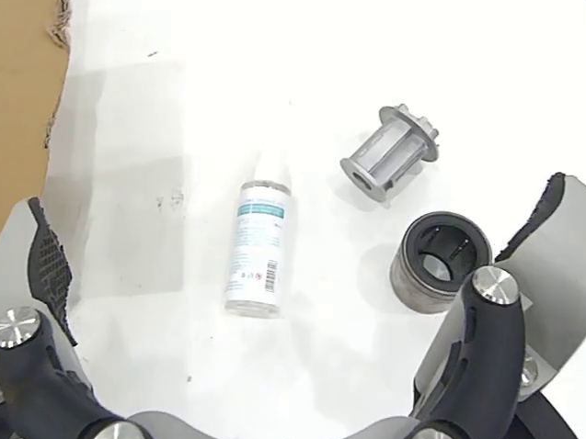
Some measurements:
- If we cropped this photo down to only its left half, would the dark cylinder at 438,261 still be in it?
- no
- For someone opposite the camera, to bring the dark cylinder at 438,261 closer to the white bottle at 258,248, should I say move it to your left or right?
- right
